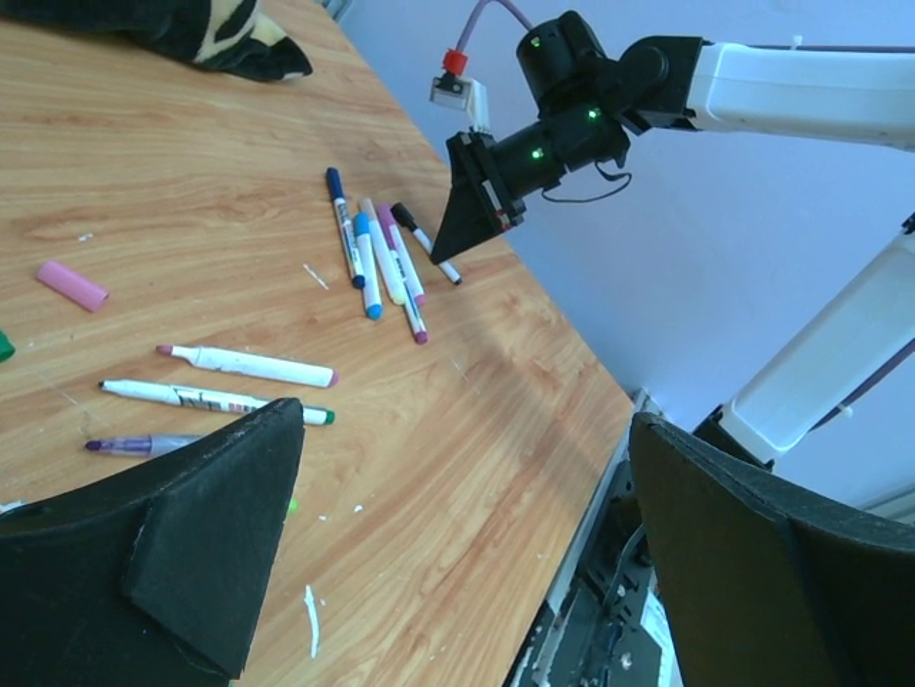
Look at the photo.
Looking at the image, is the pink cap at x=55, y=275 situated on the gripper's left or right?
Left.
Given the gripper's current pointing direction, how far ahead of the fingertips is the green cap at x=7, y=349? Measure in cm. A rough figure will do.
About 7 cm.
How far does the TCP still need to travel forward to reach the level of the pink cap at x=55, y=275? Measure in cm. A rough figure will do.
About 12 cm.
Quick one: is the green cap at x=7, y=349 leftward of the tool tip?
Yes.
